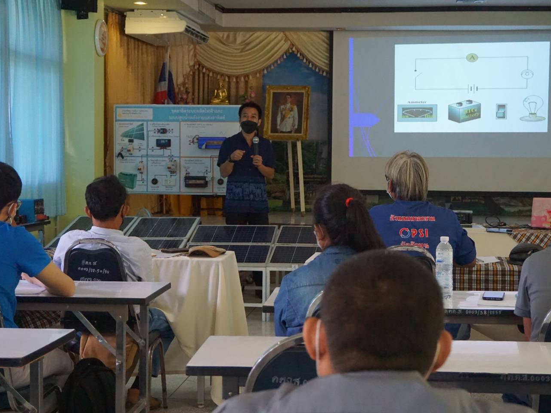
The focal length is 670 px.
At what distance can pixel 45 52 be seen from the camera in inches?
247

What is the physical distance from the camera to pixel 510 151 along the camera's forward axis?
8.92 meters

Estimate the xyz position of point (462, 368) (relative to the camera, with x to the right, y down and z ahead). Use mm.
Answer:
(470, 409, 1669)

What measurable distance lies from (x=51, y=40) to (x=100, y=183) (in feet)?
12.8

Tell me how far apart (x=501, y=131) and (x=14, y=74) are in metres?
6.06

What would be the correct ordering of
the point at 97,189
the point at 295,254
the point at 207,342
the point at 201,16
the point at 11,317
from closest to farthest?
the point at 207,342
the point at 11,317
the point at 97,189
the point at 295,254
the point at 201,16

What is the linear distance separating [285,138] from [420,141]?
1.86 m

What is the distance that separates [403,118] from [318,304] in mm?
7494

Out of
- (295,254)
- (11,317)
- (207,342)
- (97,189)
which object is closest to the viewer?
(207,342)

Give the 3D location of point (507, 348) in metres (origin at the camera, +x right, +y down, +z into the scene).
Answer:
(0.66, 0.40, 1.87)

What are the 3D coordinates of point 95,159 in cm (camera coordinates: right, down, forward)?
(-183, -48, 690)

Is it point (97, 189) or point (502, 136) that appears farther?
point (502, 136)

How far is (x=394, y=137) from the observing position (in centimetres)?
912

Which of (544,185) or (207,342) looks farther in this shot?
(544,185)

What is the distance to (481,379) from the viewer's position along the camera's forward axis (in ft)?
5.36

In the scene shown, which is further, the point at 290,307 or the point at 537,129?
the point at 537,129

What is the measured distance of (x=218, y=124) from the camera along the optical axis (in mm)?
7546

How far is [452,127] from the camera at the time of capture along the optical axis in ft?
29.3

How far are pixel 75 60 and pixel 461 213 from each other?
4048 millimetres

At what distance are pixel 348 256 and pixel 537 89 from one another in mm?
7599

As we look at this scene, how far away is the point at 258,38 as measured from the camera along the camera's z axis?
9.75 meters

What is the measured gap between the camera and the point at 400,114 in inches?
355

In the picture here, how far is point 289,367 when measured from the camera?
63.5 inches
